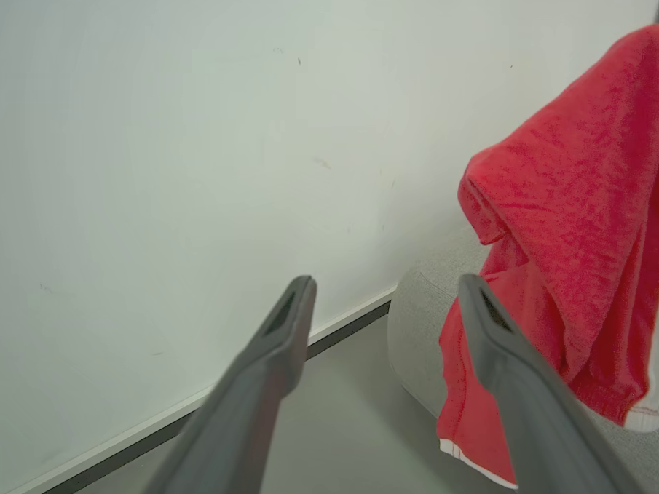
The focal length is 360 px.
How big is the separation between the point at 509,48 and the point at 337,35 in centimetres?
48.2

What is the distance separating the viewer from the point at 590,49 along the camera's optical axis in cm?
97.8

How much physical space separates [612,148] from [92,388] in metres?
0.72

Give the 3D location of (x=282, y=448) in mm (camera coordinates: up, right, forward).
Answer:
(-379, -86, 669)

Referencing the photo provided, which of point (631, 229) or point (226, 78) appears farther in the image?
point (226, 78)

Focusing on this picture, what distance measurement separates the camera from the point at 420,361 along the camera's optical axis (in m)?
0.53

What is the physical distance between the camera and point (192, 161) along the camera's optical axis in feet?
1.77

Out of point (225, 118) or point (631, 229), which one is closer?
point (631, 229)

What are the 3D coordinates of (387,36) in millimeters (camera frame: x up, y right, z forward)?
(371, 103, 623)

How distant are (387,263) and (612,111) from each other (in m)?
0.75

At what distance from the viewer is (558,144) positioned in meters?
0.13

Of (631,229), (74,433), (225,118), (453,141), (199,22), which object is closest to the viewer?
(631,229)

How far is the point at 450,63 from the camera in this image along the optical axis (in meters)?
0.72

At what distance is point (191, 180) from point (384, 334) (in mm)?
574

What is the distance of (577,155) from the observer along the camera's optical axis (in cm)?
13.0

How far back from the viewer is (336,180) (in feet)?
2.26

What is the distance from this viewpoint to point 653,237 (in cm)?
13.3

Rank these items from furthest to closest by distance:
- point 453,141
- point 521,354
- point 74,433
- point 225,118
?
point 453,141
point 74,433
point 225,118
point 521,354

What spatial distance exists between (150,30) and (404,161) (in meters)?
0.49

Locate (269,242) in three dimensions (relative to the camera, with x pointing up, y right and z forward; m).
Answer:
(0.008, -0.106, 0.664)

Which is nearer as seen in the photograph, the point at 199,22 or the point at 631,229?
the point at 631,229

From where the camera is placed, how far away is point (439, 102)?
75.1 centimetres

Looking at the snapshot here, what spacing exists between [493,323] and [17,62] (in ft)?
1.76
